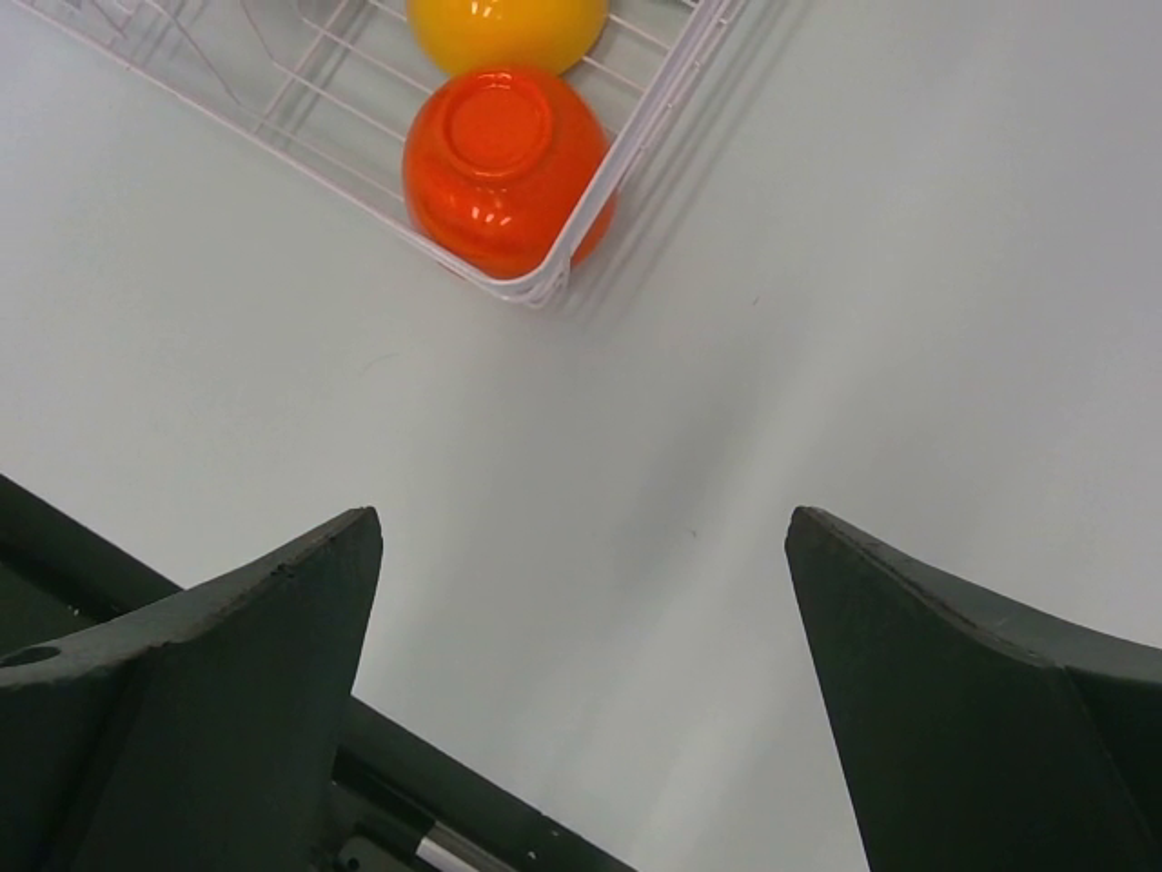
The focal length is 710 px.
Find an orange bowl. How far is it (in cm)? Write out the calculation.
Location: (505, 146)
Endpoints: (445, 246), (548, 75)
Apparent size = √((548 − 445)² + (246 − 75)²) = 200 px
Actual size ≈ 9.4 cm
Distance from the camera = focal length × actual size ÷ apparent size = 710 × 9.4 ÷ 200 = 33.4 cm
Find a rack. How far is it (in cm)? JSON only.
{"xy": [324, 82], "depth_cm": 41.4}
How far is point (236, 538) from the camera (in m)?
0.39
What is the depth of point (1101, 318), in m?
0.36
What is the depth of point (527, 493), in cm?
37.7
